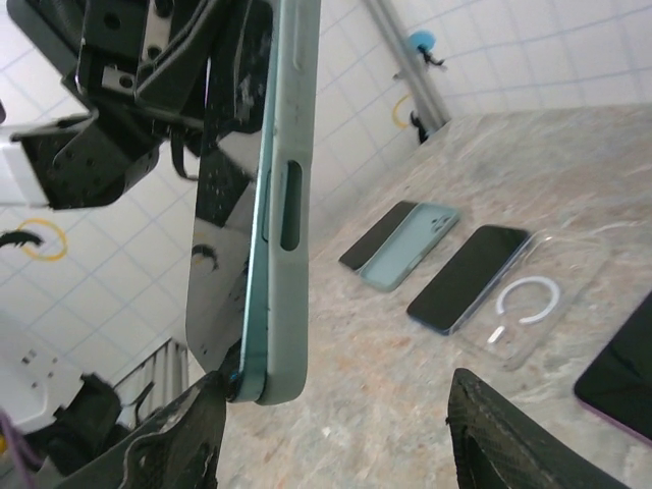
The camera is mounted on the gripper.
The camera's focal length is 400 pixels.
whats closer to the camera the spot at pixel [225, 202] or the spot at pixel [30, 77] The spot at pixel [225, 202].
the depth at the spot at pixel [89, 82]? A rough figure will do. 0.18 m.
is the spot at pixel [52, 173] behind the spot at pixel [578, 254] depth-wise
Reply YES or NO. NO.
